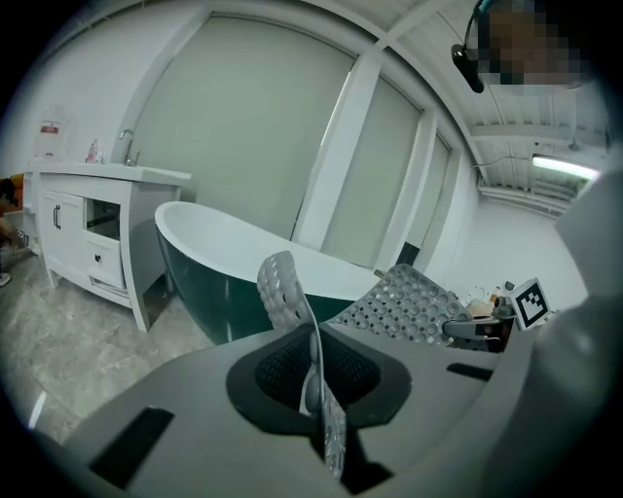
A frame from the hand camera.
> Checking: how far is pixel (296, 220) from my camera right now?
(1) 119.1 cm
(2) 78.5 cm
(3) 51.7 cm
(1) 119.1 cm
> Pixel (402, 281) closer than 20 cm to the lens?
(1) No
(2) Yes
(1) No
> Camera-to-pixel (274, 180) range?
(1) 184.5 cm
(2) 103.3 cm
(2) 103.3 cm
